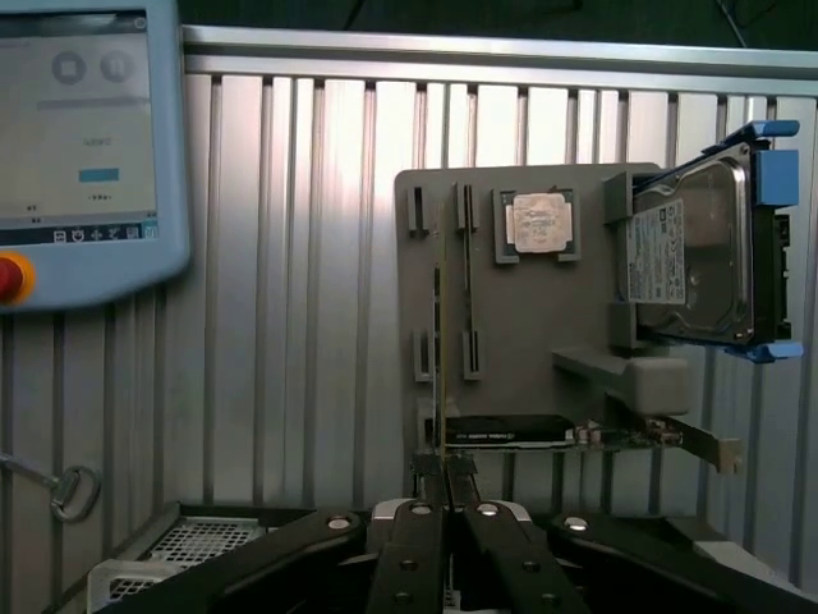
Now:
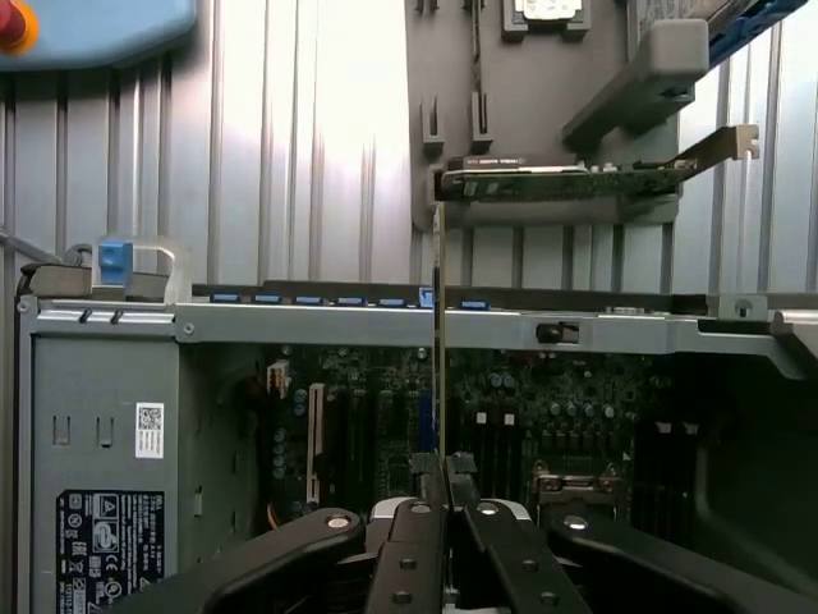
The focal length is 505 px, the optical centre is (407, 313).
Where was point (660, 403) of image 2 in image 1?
out of view
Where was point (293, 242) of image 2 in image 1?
[286, 463]
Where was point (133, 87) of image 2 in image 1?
[128, 312]
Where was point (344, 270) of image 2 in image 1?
[337, 491]
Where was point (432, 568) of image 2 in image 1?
on the gripper
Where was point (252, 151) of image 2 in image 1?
[246, 374]
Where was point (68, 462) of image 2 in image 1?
out of view
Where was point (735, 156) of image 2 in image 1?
[718, 467]
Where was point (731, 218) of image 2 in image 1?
[720, 434]
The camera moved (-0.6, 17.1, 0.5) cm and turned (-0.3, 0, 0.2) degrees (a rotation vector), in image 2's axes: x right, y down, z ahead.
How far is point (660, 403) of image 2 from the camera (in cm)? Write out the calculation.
Same point in image 1: out of view, so can't triangulate
Depth ≈ 37.9 cm
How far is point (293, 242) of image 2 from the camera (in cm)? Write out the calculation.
Same point in image 1: (286, 463)
Lens distortion: small
With the camera's turn undone = (286, 463) rotated by (0.3, 0, -0.2) degrees = (287, 461)
Parallax in y = 461 - 242 = 219 px
Pixels from centre = 461 - 313 = 148 px
Depth = (focal length × move down - pixels from centre × move ahead) / parallax = (505 × 17.1 - 148 × 0.5) / 219 = (8635.5 - 74) / 219 = 8561.5 / 219 = 39.1 cm
